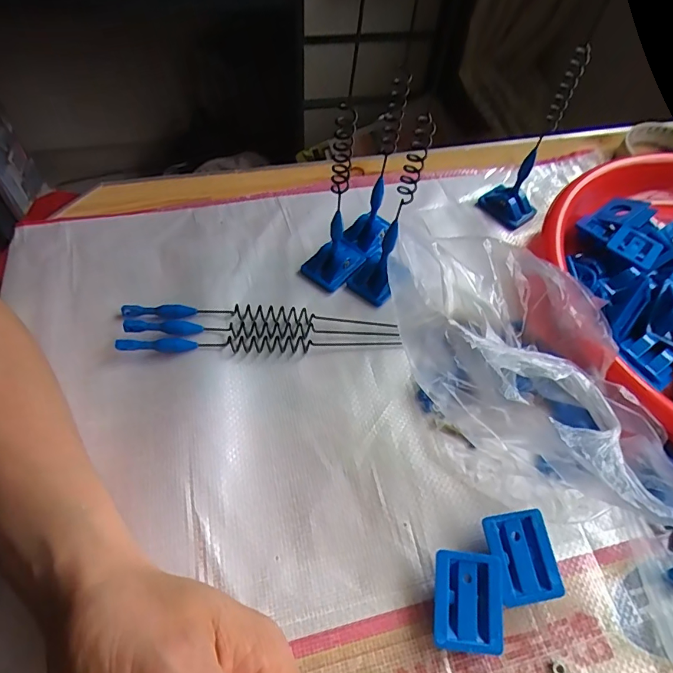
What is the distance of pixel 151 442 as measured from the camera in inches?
11.15

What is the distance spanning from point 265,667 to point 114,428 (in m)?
0.175

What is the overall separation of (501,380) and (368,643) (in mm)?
151

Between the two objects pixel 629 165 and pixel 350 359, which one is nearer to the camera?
pixel 350 359

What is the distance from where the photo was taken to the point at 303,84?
1.261m

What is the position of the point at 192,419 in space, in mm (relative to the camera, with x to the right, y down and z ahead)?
(-90, 52, 290)

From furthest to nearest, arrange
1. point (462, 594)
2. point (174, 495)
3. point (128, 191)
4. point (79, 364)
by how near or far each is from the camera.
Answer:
point (128, 191) → point (79, 364) → point (174, 495) → point (462, 594)

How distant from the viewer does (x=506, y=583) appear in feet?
0.797

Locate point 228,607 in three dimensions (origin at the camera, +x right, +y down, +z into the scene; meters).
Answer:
(-0.042, 0.106, 0.181)

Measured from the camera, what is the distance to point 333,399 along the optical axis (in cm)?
30.9

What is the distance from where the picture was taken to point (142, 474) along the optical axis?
27.3 centimetres

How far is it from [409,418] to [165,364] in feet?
0.552

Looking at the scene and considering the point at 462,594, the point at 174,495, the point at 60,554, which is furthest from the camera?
the point at 174,495

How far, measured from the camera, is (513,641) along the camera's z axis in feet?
0.785

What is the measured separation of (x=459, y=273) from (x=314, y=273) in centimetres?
11.5

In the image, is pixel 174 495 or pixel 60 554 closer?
pixel 60 554

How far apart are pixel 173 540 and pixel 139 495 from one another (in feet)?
0.112

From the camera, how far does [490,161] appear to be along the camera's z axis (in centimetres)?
46.7

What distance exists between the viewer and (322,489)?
0.907 ft

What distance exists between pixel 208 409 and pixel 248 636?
0.473 ft

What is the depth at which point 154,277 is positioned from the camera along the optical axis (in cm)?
36.0

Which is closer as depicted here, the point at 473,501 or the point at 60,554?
the point at 60,554

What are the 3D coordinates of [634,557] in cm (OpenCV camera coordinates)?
(17.2, 12.8, 26.7)
